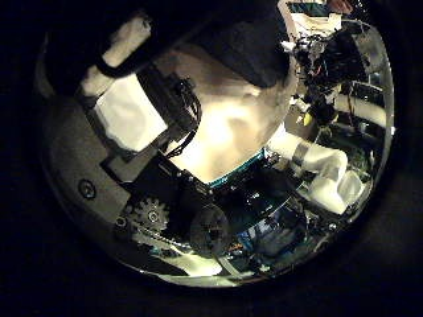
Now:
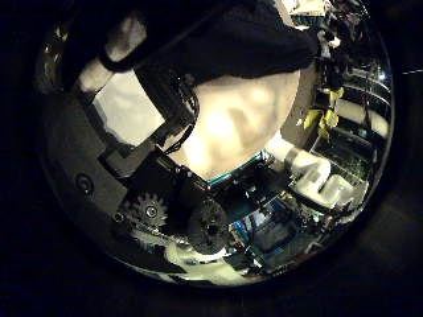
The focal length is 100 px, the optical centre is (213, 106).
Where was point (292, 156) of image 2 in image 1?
[303, 150]
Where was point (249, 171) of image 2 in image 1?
[250, 172]
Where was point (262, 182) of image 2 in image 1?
[266, 186]
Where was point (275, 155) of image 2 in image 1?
[280, 151]
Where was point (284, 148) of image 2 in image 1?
[292, 142]
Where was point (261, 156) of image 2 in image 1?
[263, 154]
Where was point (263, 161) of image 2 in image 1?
[266, 160]
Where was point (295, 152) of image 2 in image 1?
[305, 146]
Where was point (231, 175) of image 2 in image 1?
[229, 179]
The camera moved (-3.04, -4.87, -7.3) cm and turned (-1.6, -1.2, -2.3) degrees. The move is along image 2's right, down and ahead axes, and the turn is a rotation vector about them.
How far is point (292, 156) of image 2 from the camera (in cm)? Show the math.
Match in image 1: (303, 150)
Lens distortion: too large to triangulate
Depth: about 30.2 cm
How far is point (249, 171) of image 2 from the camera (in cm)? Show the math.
Match in image 1: (250, 172)
Lens distortion: too large to triangulate
Depth: about 44.7 cm
